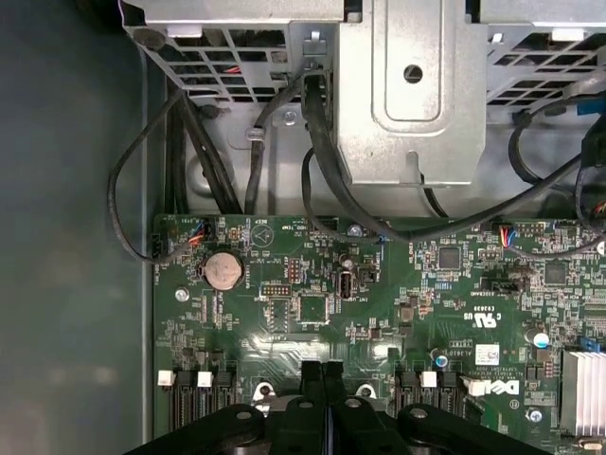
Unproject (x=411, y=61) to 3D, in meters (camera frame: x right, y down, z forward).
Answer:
(0.036, -0.055, 0.121)

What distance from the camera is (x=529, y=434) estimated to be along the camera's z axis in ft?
0.675

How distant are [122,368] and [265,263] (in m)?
0.087

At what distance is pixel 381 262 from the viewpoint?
20.5 cm

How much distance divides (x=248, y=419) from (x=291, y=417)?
0.012 meters

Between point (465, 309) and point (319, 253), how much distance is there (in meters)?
0.086

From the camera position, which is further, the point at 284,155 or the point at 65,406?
the point at 284,155

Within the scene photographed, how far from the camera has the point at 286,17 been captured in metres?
0.124

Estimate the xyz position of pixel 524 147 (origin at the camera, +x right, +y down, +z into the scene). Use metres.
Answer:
(0.129, -0.049, 0.216)

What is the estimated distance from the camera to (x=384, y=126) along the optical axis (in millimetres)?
122

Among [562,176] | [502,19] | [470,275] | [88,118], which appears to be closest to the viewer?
[502,19]

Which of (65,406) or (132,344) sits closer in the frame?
(65,406)

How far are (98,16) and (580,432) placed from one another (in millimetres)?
305

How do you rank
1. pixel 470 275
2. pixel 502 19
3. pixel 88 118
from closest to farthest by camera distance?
pixel 502 19
pixel 88 118
pixel 470 275

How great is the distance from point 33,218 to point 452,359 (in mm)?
203

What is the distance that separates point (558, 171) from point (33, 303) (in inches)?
8.94

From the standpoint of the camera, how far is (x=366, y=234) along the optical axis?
0.671 ft

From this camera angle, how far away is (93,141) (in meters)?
0.152

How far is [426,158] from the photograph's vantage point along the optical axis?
122mm

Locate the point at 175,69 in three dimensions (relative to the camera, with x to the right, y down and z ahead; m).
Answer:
(-0.055, -0.071, 0.165)

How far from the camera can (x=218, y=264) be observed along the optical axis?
0.657 feet

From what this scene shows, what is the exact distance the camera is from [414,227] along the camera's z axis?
0.666ft

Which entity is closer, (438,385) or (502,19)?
(502,19)
